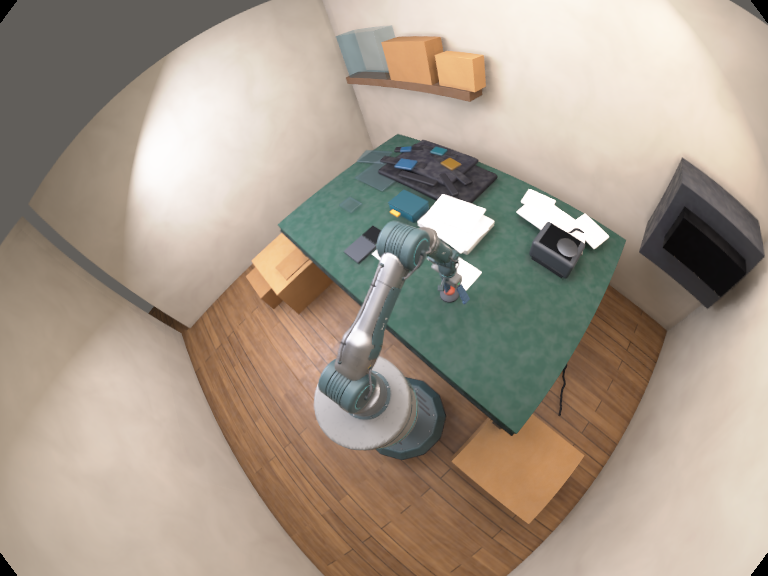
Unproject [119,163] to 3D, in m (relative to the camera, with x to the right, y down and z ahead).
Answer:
(-2.011, -0.947, 1.304)

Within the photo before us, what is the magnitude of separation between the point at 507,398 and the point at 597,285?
0.735 meters

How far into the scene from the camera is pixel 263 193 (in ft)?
8.078

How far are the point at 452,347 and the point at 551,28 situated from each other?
172.8cm

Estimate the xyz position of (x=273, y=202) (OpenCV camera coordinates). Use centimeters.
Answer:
(-111.7, -86.4, 260.2)

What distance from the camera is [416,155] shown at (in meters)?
1.786

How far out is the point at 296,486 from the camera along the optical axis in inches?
63.51

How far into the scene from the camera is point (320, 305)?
2340 millimetres

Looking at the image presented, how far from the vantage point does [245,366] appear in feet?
7.245

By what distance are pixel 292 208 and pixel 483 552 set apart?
11.239ft

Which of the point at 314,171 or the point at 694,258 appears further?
the point at 314,171

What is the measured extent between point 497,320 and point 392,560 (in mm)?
1701

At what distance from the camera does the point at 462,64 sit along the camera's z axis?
4.144 ft

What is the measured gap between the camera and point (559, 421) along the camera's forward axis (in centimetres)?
145.2

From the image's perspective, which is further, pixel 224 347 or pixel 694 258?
pixel 224 347

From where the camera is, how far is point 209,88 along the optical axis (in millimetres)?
1507

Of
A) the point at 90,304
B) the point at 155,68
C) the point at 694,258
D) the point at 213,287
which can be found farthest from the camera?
the point at 213,287

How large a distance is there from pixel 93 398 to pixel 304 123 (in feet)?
9.138

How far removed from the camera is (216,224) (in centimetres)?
227.3

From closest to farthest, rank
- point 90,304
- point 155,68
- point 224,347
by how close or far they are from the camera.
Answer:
point 155,68, point 90,304, point 224,347

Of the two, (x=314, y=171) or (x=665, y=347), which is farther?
(x=314, y=171)

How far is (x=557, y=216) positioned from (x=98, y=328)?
3.168 metres

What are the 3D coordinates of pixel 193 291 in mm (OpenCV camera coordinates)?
(-1961, 36, 2435)
